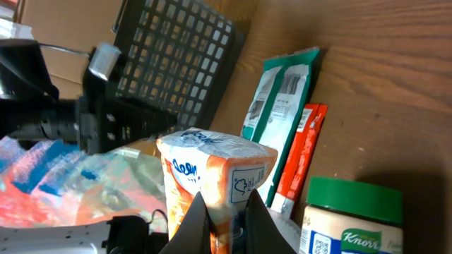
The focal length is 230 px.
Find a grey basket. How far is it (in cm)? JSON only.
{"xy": [182, 46], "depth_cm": 51.4}
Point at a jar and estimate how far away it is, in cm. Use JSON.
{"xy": [352, 219], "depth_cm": 15.3}
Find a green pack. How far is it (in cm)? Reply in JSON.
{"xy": [272, 119], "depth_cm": 34.3}
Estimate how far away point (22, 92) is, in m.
0.267
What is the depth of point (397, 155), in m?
0.194
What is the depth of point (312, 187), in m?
0.187
